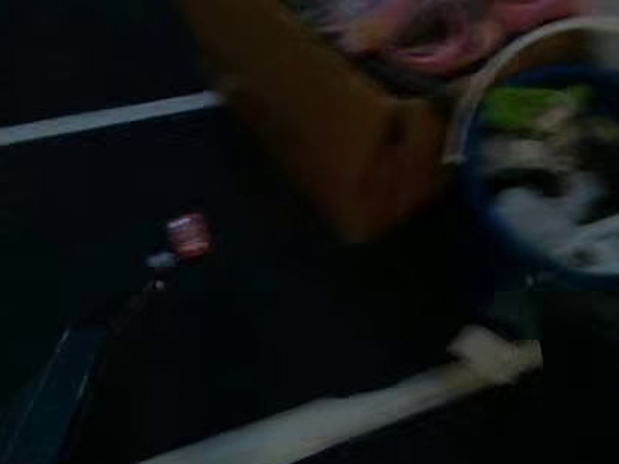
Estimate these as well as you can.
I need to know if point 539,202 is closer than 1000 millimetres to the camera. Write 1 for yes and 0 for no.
1
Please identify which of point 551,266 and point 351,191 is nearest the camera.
point 551,266
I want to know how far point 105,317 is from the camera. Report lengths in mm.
89
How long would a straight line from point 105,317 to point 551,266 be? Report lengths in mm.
576
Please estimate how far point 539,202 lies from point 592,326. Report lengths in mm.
586
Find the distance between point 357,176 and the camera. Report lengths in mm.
751
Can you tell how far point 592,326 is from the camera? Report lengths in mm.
89
